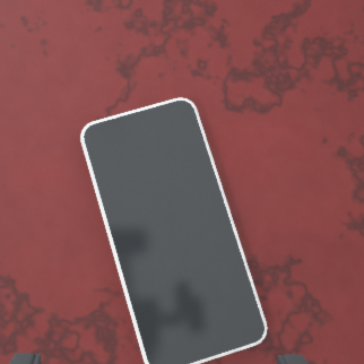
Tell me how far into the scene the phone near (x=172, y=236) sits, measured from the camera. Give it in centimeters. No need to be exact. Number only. 24
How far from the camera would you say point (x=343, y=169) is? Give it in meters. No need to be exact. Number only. 0.26
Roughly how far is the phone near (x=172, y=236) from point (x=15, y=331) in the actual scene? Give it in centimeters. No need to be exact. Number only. 10
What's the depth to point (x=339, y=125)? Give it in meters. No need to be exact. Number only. 0.27
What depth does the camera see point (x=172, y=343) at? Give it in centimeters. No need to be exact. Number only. 23
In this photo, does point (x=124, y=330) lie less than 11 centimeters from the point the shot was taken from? No
